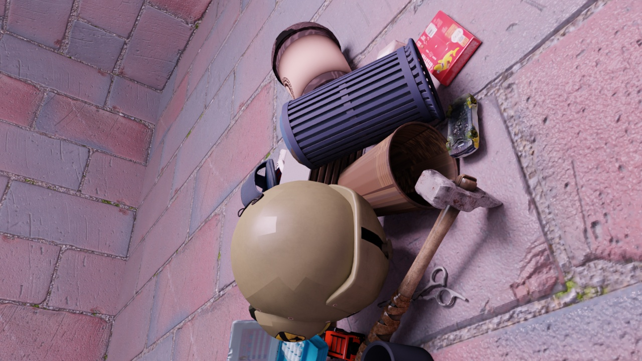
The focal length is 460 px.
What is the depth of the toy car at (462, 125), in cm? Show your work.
Edges: (463, 95), (462, 157)
Physical size ~ 9.4 cm
Apparent size = sqrt((463 - 462)**2 + (157 - 95)**2) = 62 px
Distance = focal length * physical size / apparent size = 460 * 9.4 / 62 = 69.7 cm
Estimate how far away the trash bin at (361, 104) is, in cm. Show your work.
Edges: (286, 146), (431, 78)
Physical size ~ 26.8 cm
Apparent size = sqrt((431 - 286)**2 + (146 - 78)**2) = 160 px
Distance = focal length * physical size / apparent size = 460 * 26.8 / 160 = 77.0 cm
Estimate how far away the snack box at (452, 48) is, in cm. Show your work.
Edges: (466, 29), (430, 73)
Physical size ~ 9.9 cm
Apparent size = sqrt((466 - 430)**2 + (73 - 29)**2) = 57 px
Distance = focal length * physical size / apparent size = 460 * 9.9 / 57 = 79.9 cm
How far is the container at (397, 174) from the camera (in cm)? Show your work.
Edges: (365, 199), (445, 138)
Physical size ~ 16.2 cm
Apparent size = sqrt((445 - 365)**2 + (199 - 138)**2) = 101 px
Distance = focal length * physical size / apparent size = 460 * 16.2 / 101 = 73.8 cm
